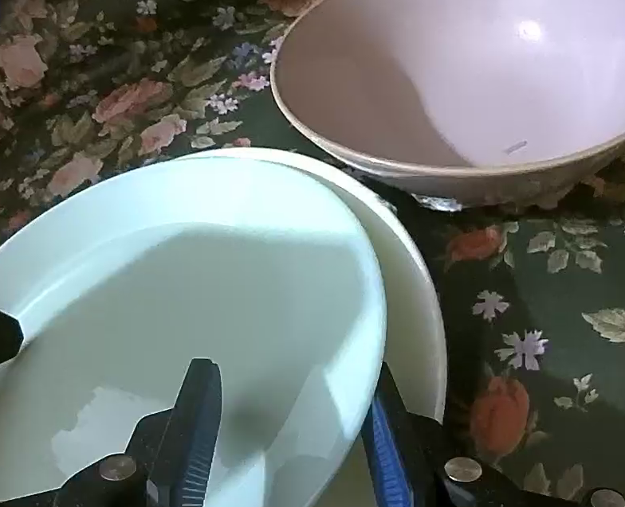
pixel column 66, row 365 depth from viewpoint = 161 mm
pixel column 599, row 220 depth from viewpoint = 160 mm
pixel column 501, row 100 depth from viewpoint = 203 mm
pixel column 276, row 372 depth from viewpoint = 136 mm
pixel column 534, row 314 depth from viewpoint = 145 mm
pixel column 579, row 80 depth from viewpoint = 181 mm
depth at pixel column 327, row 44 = 207 mm
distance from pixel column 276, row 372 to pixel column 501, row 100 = 155 mm
